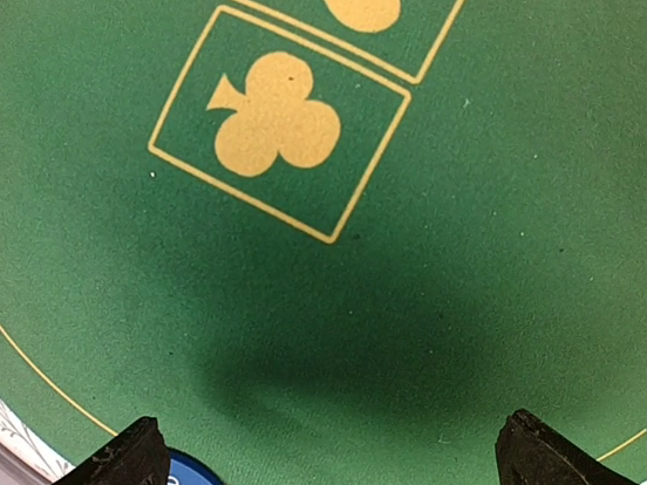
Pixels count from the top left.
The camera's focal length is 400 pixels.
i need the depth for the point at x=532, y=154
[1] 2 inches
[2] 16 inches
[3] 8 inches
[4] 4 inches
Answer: 4
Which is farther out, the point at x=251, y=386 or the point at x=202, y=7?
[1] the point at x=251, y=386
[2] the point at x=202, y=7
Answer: 1
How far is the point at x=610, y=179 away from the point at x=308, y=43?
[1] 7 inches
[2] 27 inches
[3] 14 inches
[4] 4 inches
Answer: 4
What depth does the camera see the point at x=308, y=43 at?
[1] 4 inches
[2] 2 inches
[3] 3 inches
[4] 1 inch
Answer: 1
